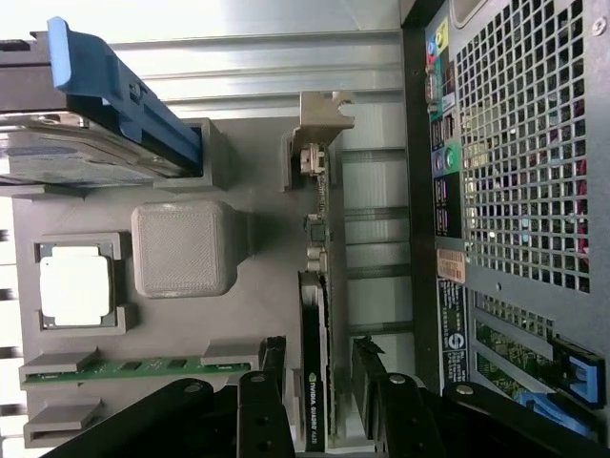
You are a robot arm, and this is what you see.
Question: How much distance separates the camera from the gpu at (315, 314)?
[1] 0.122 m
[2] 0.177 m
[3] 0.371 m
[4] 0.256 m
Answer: [2] 0.177 m

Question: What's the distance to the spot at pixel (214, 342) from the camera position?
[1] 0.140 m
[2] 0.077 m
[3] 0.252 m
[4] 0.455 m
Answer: [3] 0.252 m

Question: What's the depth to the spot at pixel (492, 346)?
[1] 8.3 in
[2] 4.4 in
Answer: [1] 8.3 in

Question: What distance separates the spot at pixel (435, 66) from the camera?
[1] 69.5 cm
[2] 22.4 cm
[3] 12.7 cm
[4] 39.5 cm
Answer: [2] 22.4 cm

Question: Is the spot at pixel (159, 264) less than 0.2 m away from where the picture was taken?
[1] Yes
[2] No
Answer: [1] Yes

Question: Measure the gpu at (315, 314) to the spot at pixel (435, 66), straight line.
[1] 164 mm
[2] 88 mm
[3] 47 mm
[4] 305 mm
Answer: [1] 164 mm

